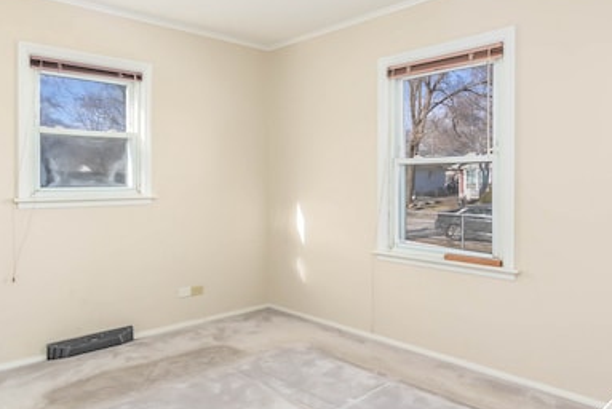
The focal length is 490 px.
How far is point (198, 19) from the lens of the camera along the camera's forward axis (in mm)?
3800

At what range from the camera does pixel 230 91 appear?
4341 millimetres

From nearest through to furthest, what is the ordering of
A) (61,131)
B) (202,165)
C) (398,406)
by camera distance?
(398,406) < (61,131) < (202,165)

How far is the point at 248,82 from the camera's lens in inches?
176

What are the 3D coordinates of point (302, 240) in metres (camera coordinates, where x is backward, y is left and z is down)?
(-4.40, 0.04, 0.32)

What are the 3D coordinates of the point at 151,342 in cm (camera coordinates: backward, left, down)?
(-362, 117, 104)

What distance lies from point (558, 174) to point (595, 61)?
629 mm

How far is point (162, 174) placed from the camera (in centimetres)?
387

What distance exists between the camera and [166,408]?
8.49 ft

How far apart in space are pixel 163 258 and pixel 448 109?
244 cm

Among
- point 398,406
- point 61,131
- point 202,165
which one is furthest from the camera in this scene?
point 202,165

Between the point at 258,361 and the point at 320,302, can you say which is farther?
the point at 320,302

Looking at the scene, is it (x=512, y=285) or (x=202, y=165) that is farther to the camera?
(x=202, y=165)

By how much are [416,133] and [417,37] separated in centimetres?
67

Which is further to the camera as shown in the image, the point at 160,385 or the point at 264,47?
the point at 264,47

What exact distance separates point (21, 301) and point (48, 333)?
0.30m

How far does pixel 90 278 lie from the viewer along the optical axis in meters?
3.47

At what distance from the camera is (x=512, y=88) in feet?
10.0

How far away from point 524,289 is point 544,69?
129cm

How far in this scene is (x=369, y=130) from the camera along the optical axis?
383cm

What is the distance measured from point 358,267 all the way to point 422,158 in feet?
3.26

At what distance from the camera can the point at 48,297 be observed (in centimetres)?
326

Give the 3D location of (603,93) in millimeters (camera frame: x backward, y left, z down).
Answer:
(-2736, -1560, -591)
